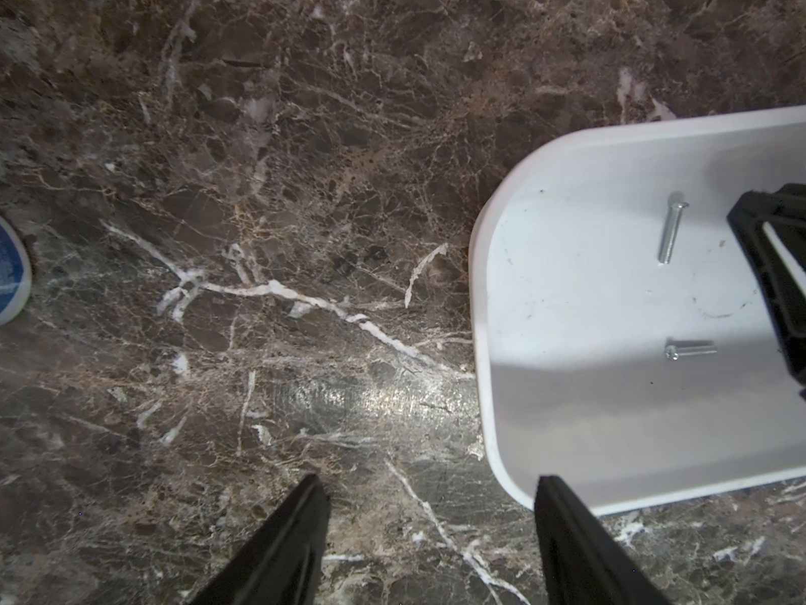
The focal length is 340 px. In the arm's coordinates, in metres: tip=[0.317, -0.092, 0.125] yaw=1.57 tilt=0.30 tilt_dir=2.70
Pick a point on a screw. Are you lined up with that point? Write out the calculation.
Screw: pixel (673, 350)
Going straight down, the gripper lands at: (408, 354)
Error right in the image ≈ 0.164 m
Error up in the image ≈ -0.003 m
Image right, in the arm's axes = (cos(yaw), sin(yaw)) = (cos(1.57), sin(1.57)) = (0.001, 1.000)
Image up, in the arm's axes = (-sin(yaw), cos(yaw)) = (-1.000, 0.001)
Move = error right × image right + error up × image up = 0.164 × (0.001, 1.000) + (-0.003) × (-1.000, 0.001) = (0.003, 0.164) m
Target = tip + move = (0.317, -0.092) + (0.003, 0.164) = (0.320, 0.072) m
Distance to move = √(0.003² + 0.164²) = 0.164 m
Lined up (within 0.02 m)? 0.164 ≥ 0.02, so no
